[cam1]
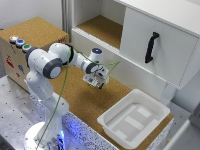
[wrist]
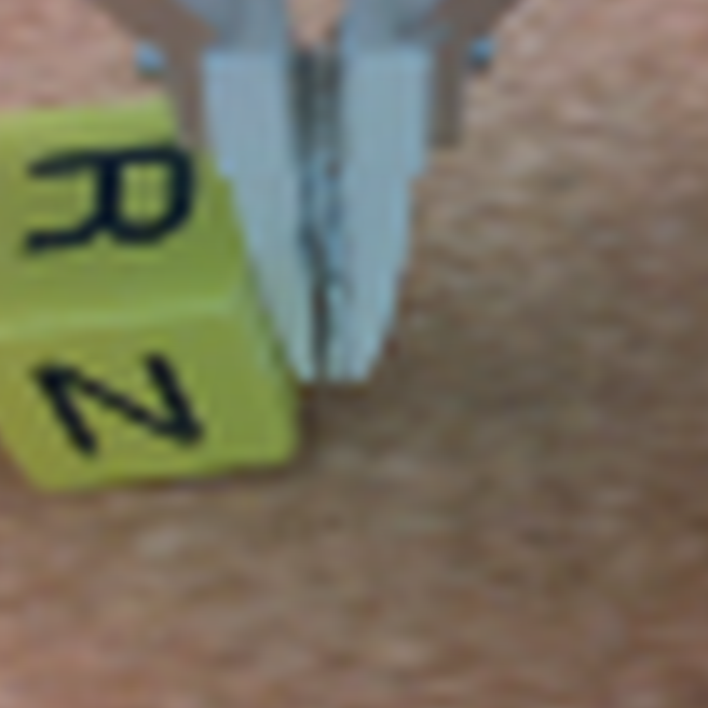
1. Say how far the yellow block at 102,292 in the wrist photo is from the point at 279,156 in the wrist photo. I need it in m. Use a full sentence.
The direct distance between the yellow block at 102,292 in the wrist photo and the point at 279,156 in the wrist photo works out to 0.025 metres.
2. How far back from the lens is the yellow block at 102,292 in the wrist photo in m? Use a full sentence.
The image puts the yellow block at 102,292 in the wrist photo at a depth of 0.154 metres.
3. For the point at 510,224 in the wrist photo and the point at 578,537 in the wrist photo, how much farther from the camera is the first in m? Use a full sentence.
The camera's distance to the point at 510,224 in the wrist photo is greater than its distance to the point at 578,537 in the wrist photo by 0.028 metres.
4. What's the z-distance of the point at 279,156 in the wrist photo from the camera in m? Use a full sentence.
The point at 279,156 in the wrist photo lies at roughly 0.158 metres from the camera.
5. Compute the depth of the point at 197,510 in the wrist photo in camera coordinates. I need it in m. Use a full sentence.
The point at 197,510 in the wrist photo sits 0.184 metres from the camera.
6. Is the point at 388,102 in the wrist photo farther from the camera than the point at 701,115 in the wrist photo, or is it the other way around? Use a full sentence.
Comparing the point at 701,115 in the wrist photo and the point at 388,102 in the wrist photo, the more distant object is the point at 701,115 in the wrist photo.
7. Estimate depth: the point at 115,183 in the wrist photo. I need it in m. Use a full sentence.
The distance between the camera and the point at 115,183 in the wrist photo comes out to 0.179 metres.
